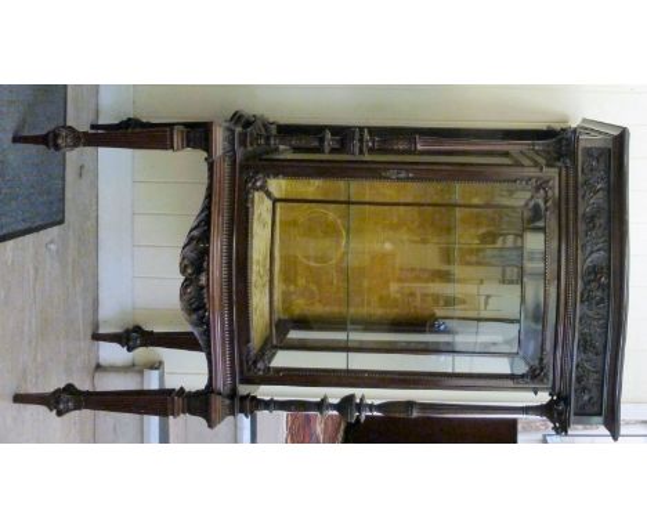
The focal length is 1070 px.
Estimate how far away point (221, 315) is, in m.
2.89
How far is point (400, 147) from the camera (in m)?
3.01
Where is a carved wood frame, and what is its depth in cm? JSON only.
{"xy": [409, 173], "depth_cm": 293.6}
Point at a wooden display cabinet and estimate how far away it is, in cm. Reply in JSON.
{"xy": [393, 266], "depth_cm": 311.6}
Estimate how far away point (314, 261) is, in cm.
313.2
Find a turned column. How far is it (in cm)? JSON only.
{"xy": [402, 408], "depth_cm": 298.5}
